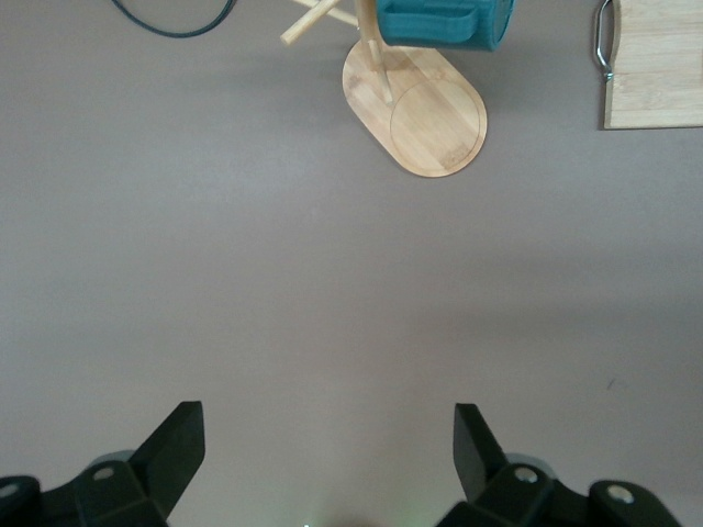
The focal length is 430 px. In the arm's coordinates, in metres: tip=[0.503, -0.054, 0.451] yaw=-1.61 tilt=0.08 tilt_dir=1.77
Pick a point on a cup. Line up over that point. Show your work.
Cup: at (439, 22)
Going straight down, the gripper lands at: (372, 277)
Offset right in the image ≈ 0.065 m
Offset up in the image ≈ 0.231 m
Image right, in the arm's axes = (cos(yaw), sin(yaw)) = (cos(-1.61), sin(-1.61)) = (-0.039, -0.999)
Image up, in the arm's axes = (-sin(yaw), cos(yaw)) = (0.999, -0.039)
Move = offset right × image right + offset up × image up = 0.065 × (-0.039, -0.999) + 0.231 × (0.999, -0.039) = (0.228, -0.074) m
Target = tip + move = (0.503, -0.054) + (0.228, -0.074) = (0.731, -0.128) m
Length of the move = √(0.228² + (-0.074)²) = 0.240 m
Lined up before moving (within 0.02 m)? 0.240 ≥ 0.02, so no
